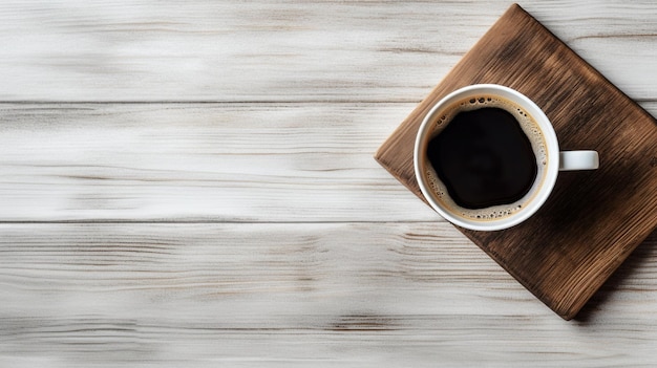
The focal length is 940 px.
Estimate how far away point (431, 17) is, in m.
0.637
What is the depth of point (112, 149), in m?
0.647
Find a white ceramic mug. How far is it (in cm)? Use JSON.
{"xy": [539, 151], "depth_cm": 57.8}
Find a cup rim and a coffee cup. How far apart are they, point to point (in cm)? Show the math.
Cup rim: at (549, 153), depth ~ 56.0 cm
Coffee cup: at (489, 157), depth ~ 58.6 cm
Gap in the image plane ~ 3.1 cm
Depth gap = 58.6 - 56.0 = 2.6 cm
Straight-line distance = sqrt(gap in the image plane**2 + depth gap**2) = sqrt(3.1**2 + 2.6**2) = 4.0 cm
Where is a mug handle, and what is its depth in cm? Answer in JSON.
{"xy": [578, 160], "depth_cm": 55.2}
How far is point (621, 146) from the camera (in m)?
0.597
